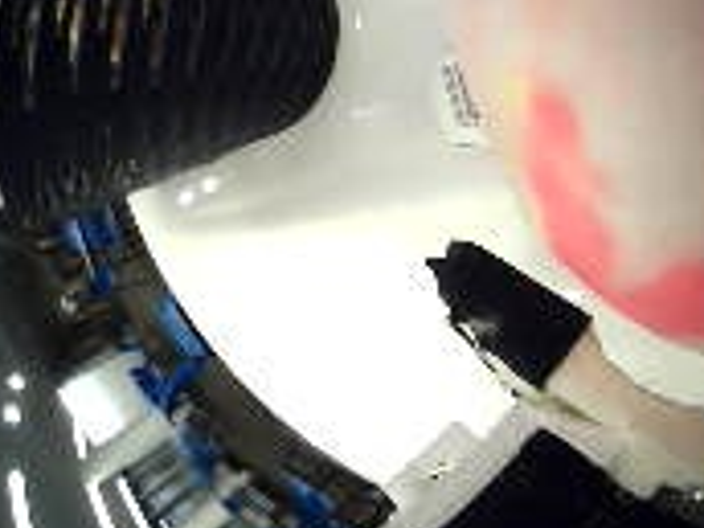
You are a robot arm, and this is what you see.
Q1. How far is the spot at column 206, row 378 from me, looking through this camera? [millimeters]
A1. ~3745 millimeters

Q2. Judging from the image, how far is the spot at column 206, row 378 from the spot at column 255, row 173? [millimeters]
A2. ~4263 millimeters

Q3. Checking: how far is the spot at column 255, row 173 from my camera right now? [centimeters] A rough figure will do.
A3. ~15 centimeters

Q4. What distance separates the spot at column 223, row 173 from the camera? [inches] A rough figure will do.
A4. ~7 inches

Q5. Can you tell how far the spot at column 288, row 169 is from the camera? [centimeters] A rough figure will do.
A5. ~14 centimeters

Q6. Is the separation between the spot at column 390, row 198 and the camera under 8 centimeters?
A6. Nope

